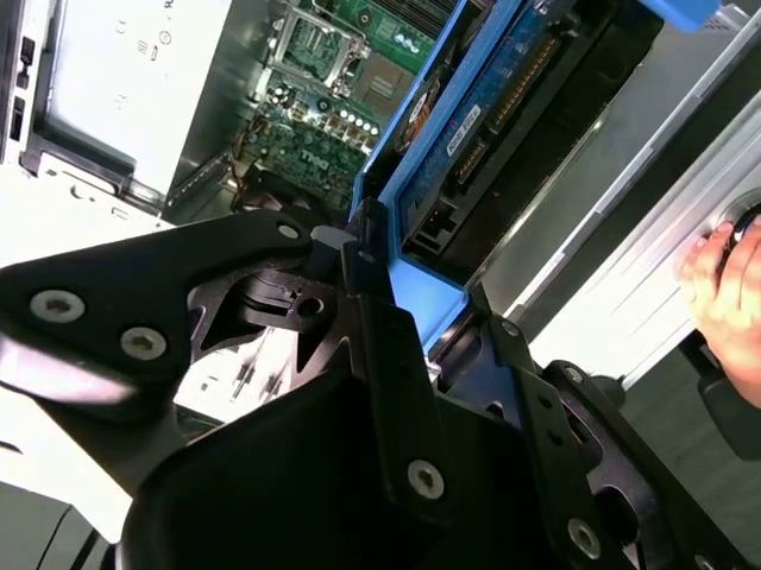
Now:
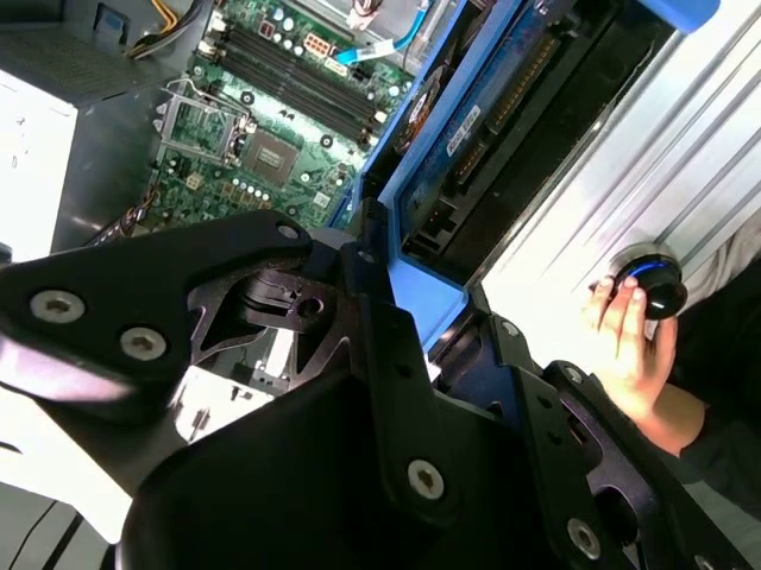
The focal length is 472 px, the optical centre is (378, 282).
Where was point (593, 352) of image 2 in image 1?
[707, 304]
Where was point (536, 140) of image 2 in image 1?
moved
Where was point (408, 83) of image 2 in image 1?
hidden
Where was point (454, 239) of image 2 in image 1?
moved
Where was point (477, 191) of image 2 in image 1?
moved
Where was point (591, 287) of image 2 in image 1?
[703, 236]
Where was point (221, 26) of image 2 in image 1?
out of view
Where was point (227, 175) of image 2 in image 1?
[334, 106]
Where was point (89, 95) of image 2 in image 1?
out of view
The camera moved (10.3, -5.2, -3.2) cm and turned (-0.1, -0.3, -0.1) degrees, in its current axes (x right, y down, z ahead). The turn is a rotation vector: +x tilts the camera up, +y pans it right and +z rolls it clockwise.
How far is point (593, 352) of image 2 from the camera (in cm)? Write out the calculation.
Match in image 1: (707, 304)
Lens distortion: small
Corrected for the turn = (707, 304) rotated by (0.1, 0.3, 0.1) degrees = (711, 304)
Disparity in x = 711 - 593 = 118 px
Pixels from centre = 711 - 378 = 333 px
Depth = (focal length * move right - pixels from centre * move ahead) / disparity = (472 * 10.3 - 333 * (-3.2)) / 118 = (4861.6 - (-1065.6)) / 118 = 5927.2 / 118 = 50.2 cm
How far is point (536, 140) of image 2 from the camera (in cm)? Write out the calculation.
Match in image 1: it moved, so can't triangulate
Estimated depth ~ 12.5 cm
